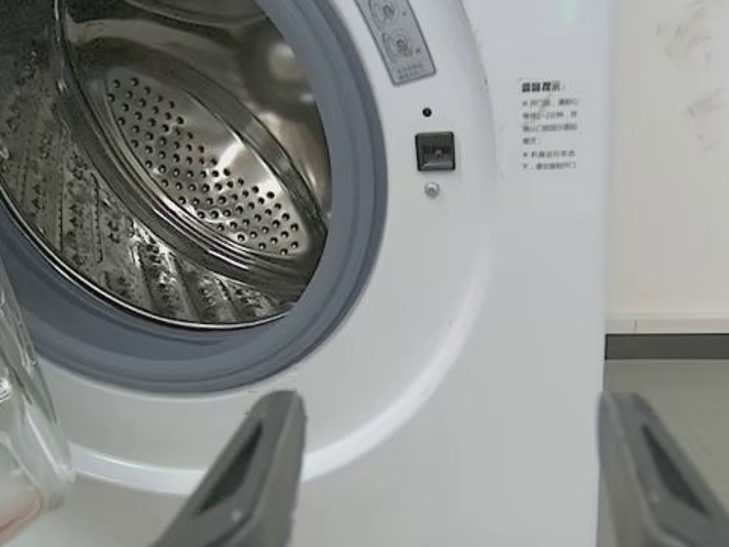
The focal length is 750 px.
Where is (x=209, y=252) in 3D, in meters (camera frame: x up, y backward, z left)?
(0.023, -0.908, 0.180)

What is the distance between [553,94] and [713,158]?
0.654 metres

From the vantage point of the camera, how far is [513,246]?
432 millimetres

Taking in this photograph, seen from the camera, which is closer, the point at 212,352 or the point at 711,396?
the point at 212,352

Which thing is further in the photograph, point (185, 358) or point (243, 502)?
point (185, 358)

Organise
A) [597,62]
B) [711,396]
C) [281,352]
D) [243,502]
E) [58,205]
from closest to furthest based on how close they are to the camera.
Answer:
[243,502] < [597,62] < [281,352] < [58,205] < [711,396]

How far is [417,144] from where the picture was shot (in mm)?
439

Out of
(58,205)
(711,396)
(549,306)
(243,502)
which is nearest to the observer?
(243,502)

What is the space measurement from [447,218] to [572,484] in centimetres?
20.2

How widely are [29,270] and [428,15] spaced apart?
1.197 ft

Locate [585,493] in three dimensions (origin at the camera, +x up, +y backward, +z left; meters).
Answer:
(-0.150, -0.493, -0.151)

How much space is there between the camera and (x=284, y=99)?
0.843 metres

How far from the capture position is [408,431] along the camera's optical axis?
0.502 metres

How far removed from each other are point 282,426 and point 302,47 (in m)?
0.361

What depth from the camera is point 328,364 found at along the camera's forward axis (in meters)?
0.518

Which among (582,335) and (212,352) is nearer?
(582,335)

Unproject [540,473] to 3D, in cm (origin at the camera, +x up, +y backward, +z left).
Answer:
(-13.6, -49.5, -11.9)

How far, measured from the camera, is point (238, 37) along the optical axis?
83.0cm

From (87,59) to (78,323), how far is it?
40.8cm

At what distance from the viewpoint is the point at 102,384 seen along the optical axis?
56.8 cm

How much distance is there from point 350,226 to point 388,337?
7.9 cm

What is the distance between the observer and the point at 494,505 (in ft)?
1.690

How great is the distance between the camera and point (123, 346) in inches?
22.44
